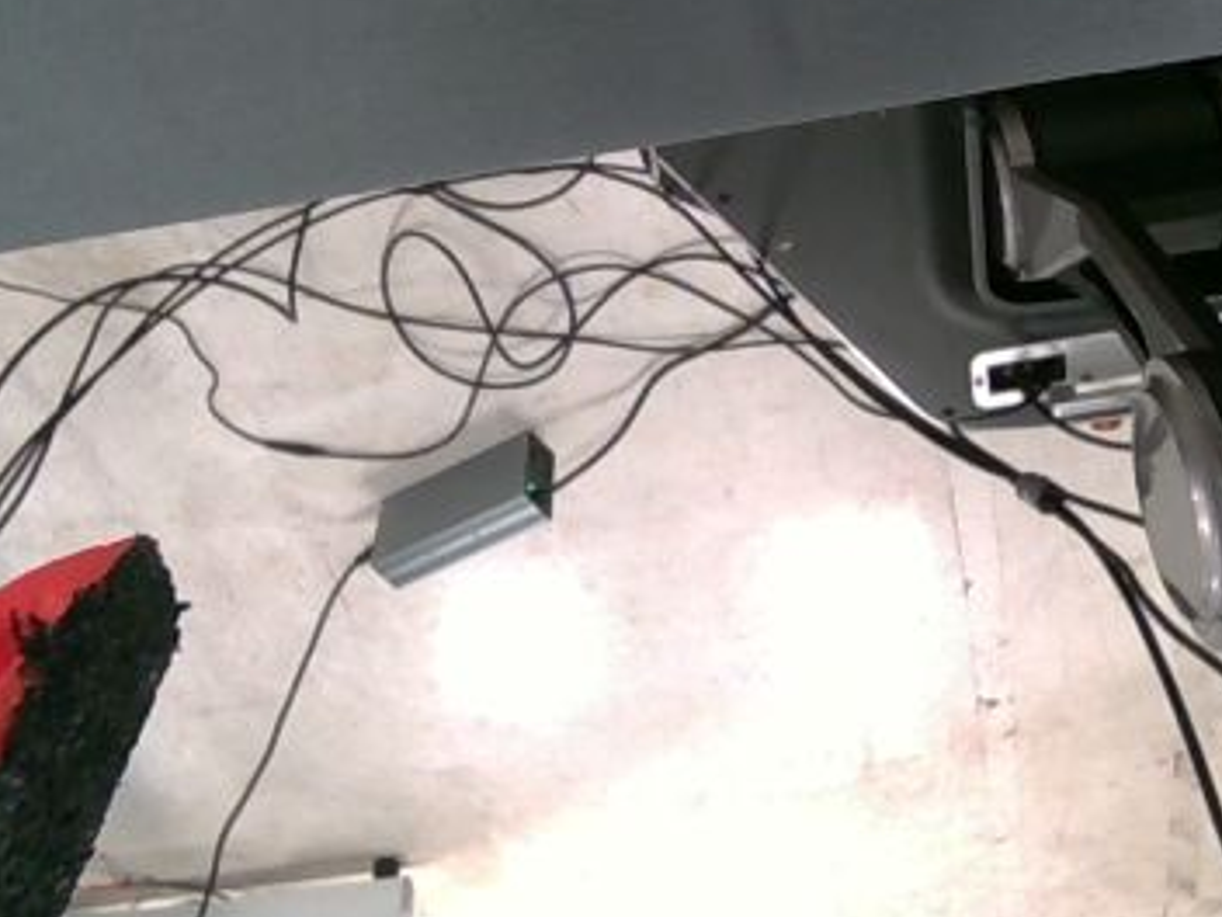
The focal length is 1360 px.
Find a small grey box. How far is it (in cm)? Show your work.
Pixel: (494, 494)
Edges: (376, 549), (552, 467)
Apparent size = sqrt((552 - 376)^2 + (549 - 467)^2) = 194 px
True size: about 19.4 cm
Distance = focal length * true size / apparent size = 1360 * 19.4 / 194 = 136.0 cm
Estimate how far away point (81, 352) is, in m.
1.269
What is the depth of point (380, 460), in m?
1.343
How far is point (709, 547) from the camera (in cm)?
139.1
